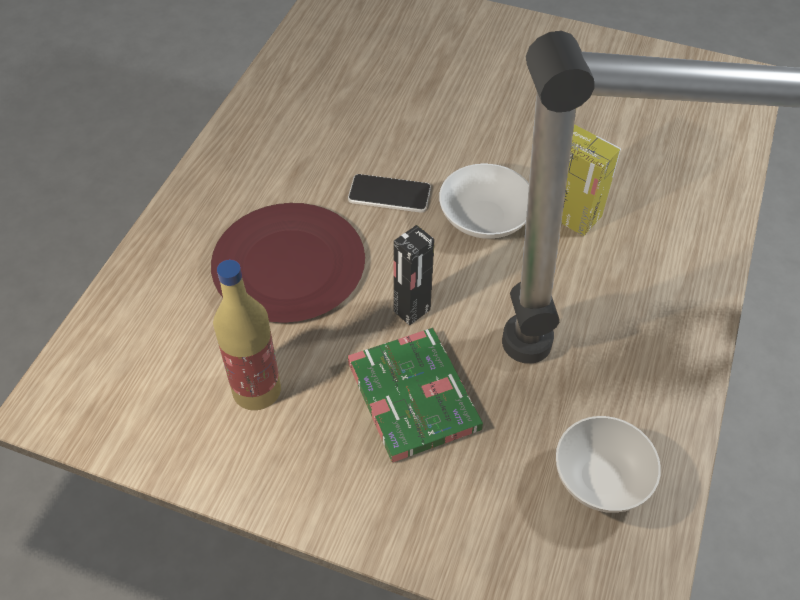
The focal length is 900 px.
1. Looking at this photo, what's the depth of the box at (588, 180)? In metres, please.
It's 1.50 meters away.
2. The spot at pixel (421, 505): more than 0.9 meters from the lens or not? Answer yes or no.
Yes.
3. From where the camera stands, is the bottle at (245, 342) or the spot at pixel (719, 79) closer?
The spot at pixel (719, 79) is in front.
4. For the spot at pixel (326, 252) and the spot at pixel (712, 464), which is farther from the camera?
It would be the spot at pixel (326, 252).
